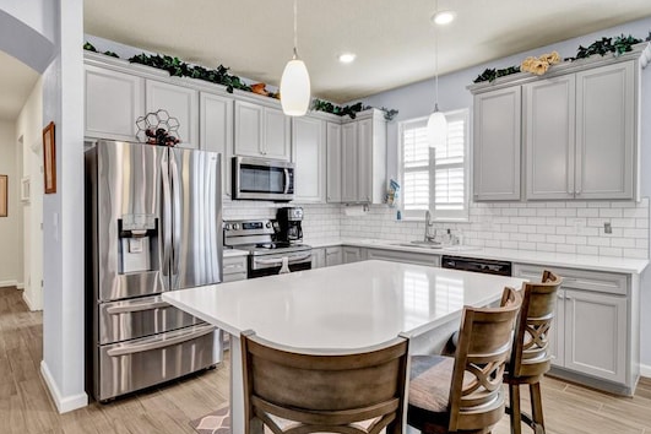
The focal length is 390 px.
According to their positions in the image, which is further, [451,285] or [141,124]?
[141,124]

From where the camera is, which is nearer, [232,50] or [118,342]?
[118,342]

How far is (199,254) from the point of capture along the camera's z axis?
3004 millimetres

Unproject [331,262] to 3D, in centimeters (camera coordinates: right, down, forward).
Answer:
(6, 54, 456)

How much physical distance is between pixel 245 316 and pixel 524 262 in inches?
101

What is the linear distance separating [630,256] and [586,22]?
1.88 metres

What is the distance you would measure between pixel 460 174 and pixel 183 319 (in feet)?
10.2

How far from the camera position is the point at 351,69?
13.6 ft

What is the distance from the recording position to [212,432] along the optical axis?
7.51ft

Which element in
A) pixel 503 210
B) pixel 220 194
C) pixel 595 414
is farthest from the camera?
pixel 503 210

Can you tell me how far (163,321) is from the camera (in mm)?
2837

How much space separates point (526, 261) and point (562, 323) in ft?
1.66

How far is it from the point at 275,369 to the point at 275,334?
0.31 meters

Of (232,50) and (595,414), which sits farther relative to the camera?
(232,50)

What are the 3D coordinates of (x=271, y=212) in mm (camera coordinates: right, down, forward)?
(-635, -49, 4538)

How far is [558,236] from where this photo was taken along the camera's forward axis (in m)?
3.56

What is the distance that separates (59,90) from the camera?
2.52 meters

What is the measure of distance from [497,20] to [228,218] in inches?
119

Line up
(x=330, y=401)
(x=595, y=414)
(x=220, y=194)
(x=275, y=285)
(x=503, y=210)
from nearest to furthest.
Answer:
(x=330, y=401)
(x=275, y=285)
(x=595, y=414)
(x=220, y=194)
(x=503, y=210)

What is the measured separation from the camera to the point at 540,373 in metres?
1.76

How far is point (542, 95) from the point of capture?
3331 mm

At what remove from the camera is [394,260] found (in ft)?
13.3

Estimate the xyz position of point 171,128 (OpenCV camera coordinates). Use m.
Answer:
(-1.36, -0.78, 3.40)
